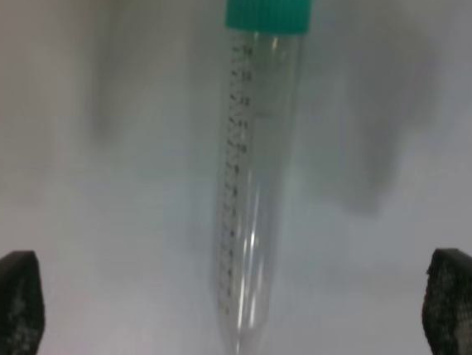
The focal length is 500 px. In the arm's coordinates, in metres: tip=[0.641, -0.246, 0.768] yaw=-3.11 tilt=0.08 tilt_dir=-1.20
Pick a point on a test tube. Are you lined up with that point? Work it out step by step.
Test tube: at (258, 181)
Spot straight below the gripper: (232, 222)
Offset right in the image ≈ 0.007 m
Offset up in the image ≈ 0.014 m
Image right, in the arm's axes = (cos(yaw), sin(yaw)) = (cos(-3.11), sin(-3.11)) = (-1.000, -0.032)
Image up, in the arm's axes = (-sin(yaw), cos(yaw)) = (0.032, -1.000)
Move = offset right × image right + offset up × image up = 0.007 × (-1.000, -0.032) + 0.014 × (0.032, -1.000) = (-0.007, -0.014) m
Target = tip + move = (0.641, -0.246) + (-0.007, -0.014) = (0.634, -0.260) m
Distance to move = √((-0.007)² + (-0.014)²) = 0.016 m
Lined up (within 0.02 m)? 0.016 < 0.02, so yes
